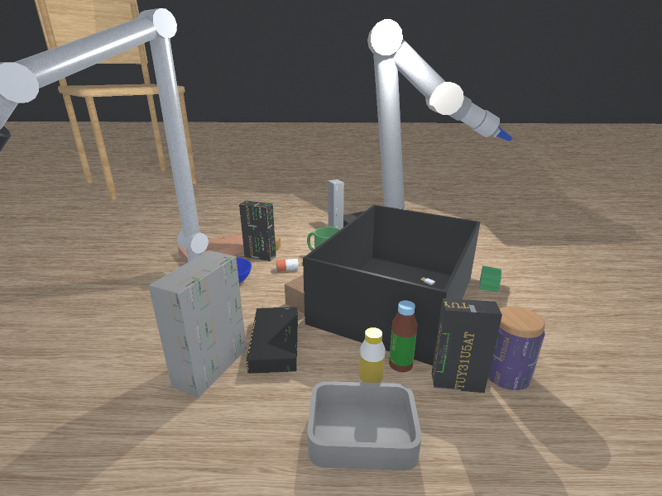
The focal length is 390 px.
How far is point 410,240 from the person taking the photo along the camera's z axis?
3.654 ft

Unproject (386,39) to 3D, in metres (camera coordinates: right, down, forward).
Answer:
(0.142, -0.538, 0.992)

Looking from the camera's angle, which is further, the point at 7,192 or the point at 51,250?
the point at 7,192

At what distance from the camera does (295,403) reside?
0.674 m

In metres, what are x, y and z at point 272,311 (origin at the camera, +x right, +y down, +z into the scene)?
(-0.132, 0.144, 0.874)

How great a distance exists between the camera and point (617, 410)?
0.662m

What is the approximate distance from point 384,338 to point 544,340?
356 millimetres

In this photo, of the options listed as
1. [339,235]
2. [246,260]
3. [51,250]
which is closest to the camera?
[339,235]

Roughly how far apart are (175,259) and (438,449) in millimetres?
913

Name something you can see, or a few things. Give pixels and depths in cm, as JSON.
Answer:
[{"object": "box", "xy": [199, 320], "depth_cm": 65.1}, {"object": "tray", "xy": [363, 423], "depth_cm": 63.3}]

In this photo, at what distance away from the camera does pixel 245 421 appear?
64.1 centimetres

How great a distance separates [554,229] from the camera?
141.1cm

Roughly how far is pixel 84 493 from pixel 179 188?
651 mm

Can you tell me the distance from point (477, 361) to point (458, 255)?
44.4cm

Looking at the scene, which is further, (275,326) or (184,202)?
(184,202)

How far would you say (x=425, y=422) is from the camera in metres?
0.640

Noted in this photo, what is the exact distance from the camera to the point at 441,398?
2.246ft

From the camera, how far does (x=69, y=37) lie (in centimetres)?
174.2
